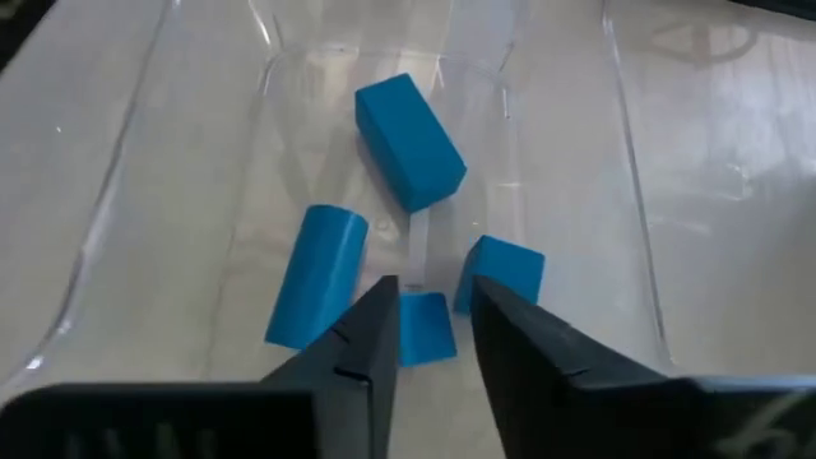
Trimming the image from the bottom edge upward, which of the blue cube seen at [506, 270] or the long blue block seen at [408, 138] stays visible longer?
the long blue block
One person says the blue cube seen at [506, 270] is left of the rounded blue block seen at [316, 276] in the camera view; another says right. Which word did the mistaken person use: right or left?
left
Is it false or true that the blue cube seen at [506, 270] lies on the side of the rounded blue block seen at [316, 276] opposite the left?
true
